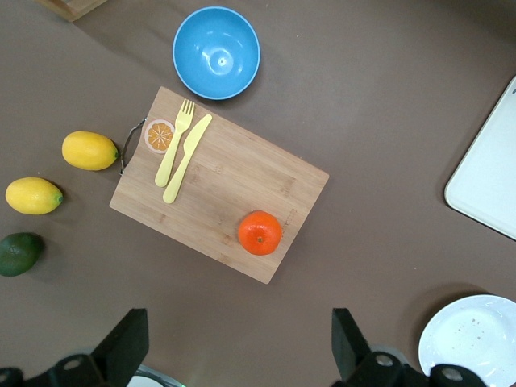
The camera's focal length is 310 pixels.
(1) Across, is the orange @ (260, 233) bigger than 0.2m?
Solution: Nope
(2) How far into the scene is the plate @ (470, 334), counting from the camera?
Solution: 0.62m
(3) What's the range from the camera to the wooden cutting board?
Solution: 0.55m
